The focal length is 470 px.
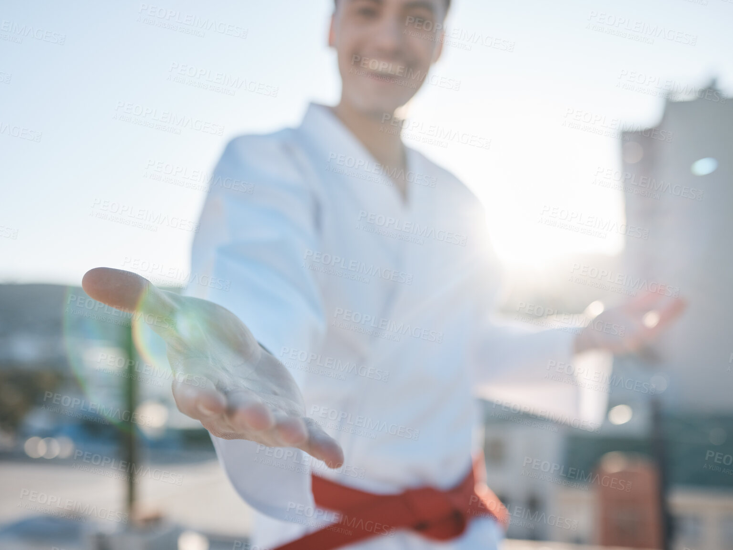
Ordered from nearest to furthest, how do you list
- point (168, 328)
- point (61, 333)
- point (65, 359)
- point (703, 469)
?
point (168, 328) < point (703, 469) < point (65, 359) < point (61, 333)

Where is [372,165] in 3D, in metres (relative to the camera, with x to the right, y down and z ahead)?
(0.01, -0.27, 1.18)

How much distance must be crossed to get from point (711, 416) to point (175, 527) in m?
8.65

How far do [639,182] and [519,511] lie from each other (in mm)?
5288

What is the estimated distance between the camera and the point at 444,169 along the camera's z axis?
4.51 ft

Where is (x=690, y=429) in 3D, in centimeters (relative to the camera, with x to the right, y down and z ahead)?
(534, 254, 786)

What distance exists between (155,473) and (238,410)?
677 cm

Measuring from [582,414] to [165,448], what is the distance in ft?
45.4

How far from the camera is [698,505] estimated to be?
3841 millimetres

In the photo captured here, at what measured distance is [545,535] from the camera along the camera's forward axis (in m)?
5.67

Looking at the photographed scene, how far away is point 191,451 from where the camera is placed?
13019 mm

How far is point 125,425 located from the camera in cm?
270

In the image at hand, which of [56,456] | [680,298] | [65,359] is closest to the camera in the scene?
[680,298]

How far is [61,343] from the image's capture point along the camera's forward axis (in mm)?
24960

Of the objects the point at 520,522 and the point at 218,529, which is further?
the point at 520,522

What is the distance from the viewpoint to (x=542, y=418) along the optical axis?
842 cm

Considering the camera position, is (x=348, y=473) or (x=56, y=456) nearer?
(x=348, y=473)

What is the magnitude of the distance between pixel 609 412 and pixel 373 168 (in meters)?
8.35

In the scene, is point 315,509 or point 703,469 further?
point 703,469

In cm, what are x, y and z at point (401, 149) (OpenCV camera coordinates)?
(10, -35, 132)

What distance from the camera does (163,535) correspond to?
97.7 inches

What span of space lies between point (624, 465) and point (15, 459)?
10201mm

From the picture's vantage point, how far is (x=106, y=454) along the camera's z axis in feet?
33.3
